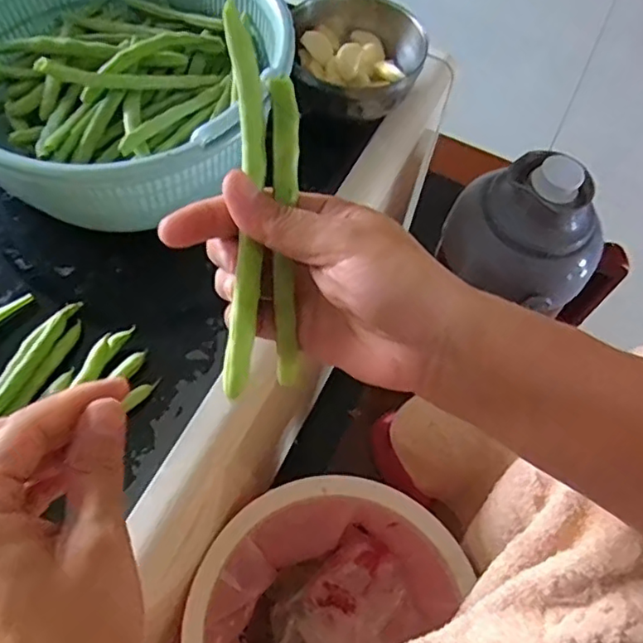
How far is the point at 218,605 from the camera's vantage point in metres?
0.493

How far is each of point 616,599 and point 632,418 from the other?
14.0cm

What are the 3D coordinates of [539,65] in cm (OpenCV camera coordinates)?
(54.7, -64.3, 150.3)

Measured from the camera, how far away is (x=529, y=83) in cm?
153.8

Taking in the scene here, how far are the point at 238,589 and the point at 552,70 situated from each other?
1.437 m

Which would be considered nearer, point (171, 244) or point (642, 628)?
point (171, 244)

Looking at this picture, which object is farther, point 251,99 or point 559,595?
point 559,595

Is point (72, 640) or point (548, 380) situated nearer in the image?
point (72, 640)

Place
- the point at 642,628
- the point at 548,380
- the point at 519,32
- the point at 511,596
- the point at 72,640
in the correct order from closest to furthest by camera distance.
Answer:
the point at 72,640, the point at 548,380, the point at 642,628, the point at 511,596, the point at 519,32

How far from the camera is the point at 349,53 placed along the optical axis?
51.8 cm

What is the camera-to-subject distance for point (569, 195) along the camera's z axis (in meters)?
0.528

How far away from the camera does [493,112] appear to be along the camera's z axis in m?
1.671

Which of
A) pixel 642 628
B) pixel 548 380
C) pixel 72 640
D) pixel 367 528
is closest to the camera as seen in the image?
pixel 72 640

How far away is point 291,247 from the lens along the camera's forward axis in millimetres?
251

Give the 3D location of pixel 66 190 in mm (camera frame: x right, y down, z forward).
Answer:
(-173, -89, 403)

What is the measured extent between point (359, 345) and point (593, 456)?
11.1 centimetres

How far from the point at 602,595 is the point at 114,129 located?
1.472 feet

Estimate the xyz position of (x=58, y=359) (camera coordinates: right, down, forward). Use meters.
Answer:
(-0.184, 0.026, 0.417)

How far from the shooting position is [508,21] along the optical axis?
1487 mm

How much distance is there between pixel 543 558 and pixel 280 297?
0.765ft

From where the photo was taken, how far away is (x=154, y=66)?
480mm

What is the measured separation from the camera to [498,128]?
170.0cm

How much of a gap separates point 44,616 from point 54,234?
347 mm
